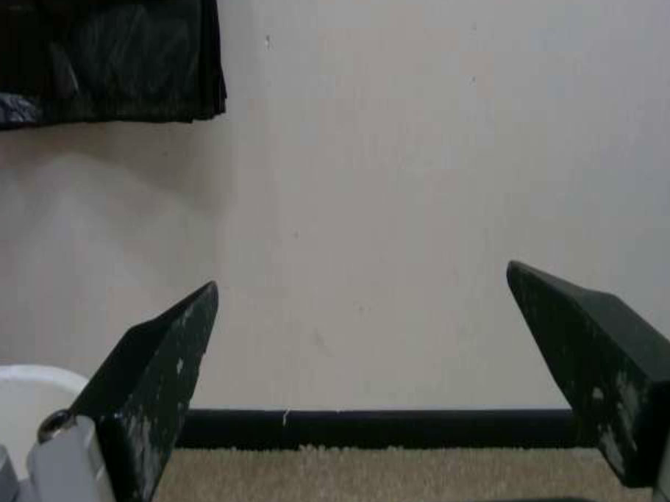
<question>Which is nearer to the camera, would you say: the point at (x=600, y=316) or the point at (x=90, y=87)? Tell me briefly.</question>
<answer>Closer: the point at (x=600, y=316)</answer>
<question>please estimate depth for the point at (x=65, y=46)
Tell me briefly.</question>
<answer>Depth: 13.6 inches.</answer>
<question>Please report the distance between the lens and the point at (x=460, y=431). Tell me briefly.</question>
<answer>It's roughly 23.2 inches from the lens.</answer>
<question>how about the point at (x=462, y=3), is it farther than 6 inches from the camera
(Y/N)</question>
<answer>Y</answer>
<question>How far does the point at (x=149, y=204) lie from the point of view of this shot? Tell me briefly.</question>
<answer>18.0 inches, roughly.</answer>
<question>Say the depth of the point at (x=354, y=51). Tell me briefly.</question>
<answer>It's 16.2 inches away.</answer>
